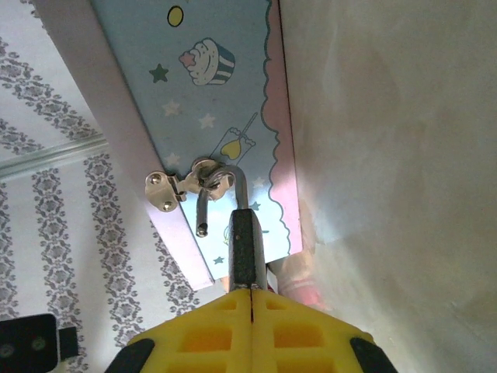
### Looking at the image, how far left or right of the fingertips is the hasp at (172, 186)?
Left by 0.033 metres.

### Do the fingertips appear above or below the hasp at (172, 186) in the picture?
Below.

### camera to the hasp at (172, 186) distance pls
0.133 metres.

